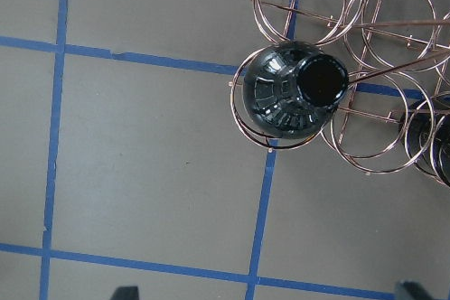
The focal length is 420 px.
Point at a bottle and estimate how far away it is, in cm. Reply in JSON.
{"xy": [295, 83], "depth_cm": 20.5}
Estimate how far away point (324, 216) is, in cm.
47.9
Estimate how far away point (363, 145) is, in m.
0.464
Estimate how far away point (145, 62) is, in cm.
45.4
